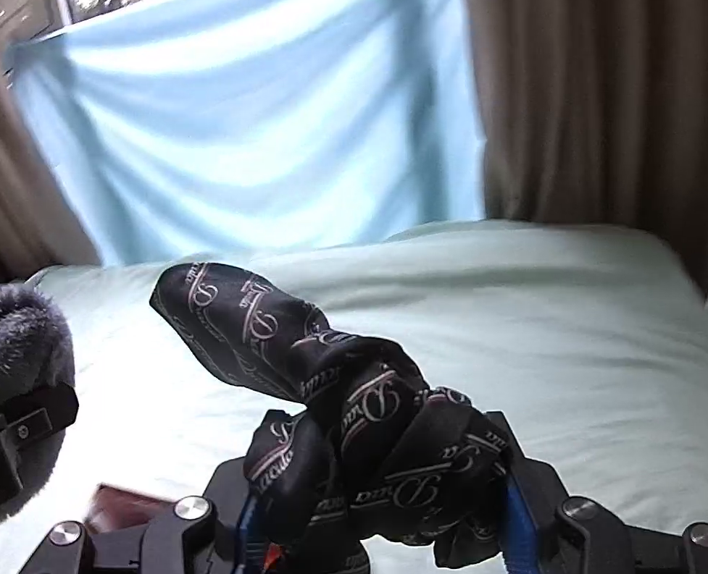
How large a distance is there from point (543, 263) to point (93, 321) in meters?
0.920

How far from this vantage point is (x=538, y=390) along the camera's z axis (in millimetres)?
531

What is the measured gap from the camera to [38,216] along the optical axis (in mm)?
1032

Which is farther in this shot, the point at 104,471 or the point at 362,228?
the point at 362,228

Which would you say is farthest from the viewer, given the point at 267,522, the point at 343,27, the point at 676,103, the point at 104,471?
the point at 343,27

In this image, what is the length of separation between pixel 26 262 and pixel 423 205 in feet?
3.847

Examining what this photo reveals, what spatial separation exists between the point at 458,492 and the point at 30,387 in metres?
0.151

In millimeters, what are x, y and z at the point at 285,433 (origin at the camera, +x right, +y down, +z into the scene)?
(-16, 34, 99)

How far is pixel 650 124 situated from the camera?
2.174 ft

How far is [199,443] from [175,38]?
87.4 cm

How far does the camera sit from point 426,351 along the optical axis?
630mm

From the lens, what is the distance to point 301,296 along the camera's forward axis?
0.760 m

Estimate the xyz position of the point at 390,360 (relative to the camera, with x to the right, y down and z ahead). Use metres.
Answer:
(0.009, 0.018, 0.105)

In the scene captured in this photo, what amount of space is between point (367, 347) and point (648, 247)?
0.738 m

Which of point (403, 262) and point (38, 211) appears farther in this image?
point (38, 211)

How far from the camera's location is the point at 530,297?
65.0 centimetres

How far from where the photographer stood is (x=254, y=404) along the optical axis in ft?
2.024

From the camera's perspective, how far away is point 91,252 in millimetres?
1233

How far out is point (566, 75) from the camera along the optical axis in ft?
1.975

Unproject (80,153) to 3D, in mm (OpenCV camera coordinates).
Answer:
(-796, -397, 1082)

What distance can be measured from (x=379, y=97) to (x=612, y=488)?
0.844 metres

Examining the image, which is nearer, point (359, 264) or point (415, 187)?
point (359, 264)

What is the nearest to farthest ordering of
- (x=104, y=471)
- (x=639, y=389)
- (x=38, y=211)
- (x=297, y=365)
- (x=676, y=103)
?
(x=297, y=365), (x=639, y=389), (x=104, y=471), (x=676, y=103), (x=38, y=211)
